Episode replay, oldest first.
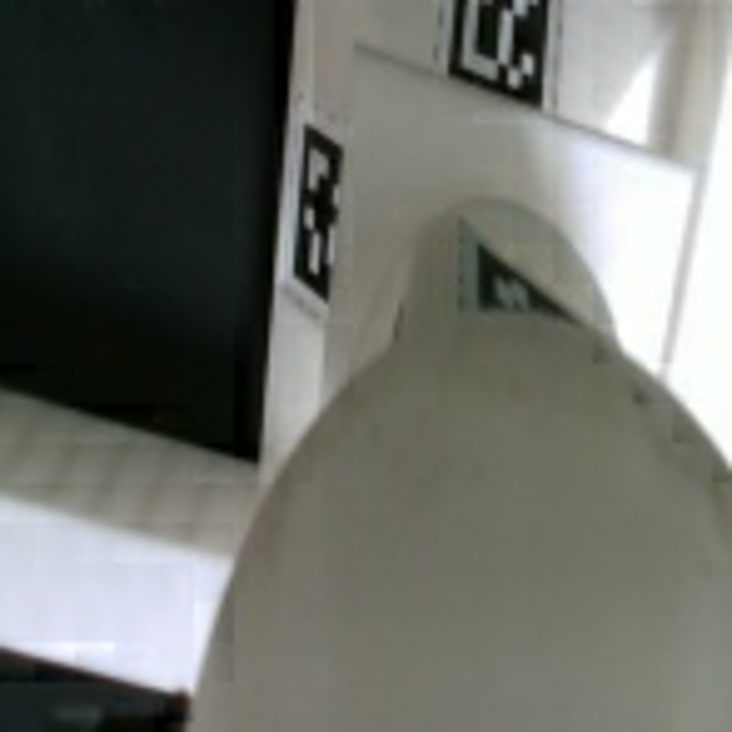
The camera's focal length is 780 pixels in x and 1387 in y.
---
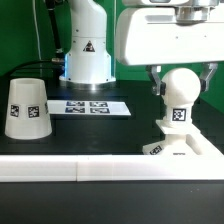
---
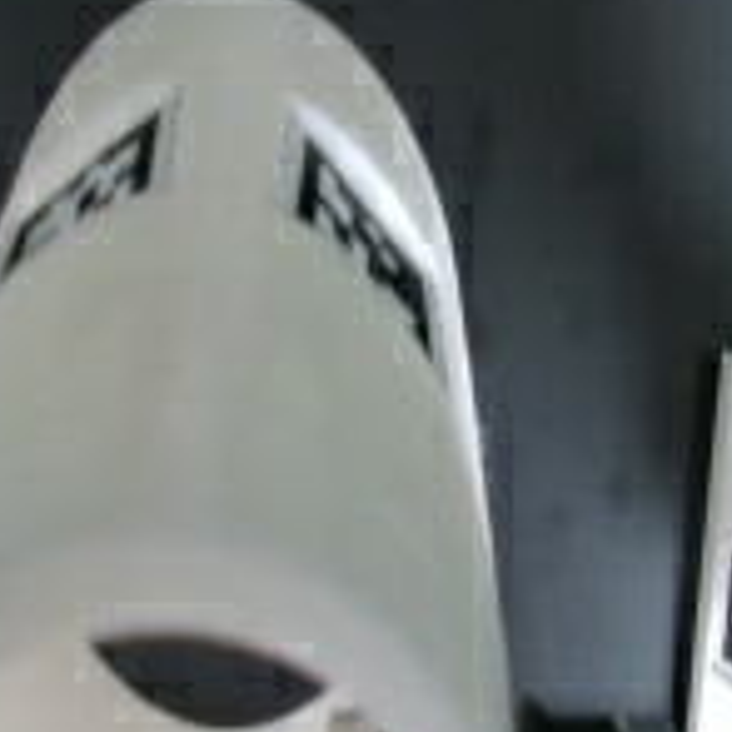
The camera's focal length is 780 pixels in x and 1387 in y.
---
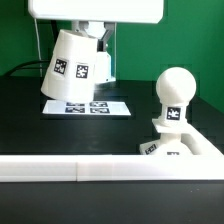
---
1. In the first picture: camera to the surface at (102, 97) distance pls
18.9cm.
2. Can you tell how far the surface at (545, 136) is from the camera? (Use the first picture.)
12.4cm.
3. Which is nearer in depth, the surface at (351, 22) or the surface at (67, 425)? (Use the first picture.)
The surface at (351, 22).
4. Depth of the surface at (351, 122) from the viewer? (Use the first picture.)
12.7cm.
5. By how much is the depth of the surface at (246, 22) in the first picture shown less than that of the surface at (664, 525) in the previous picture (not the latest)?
6.5cm.
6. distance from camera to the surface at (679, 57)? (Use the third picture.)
23.0cm.
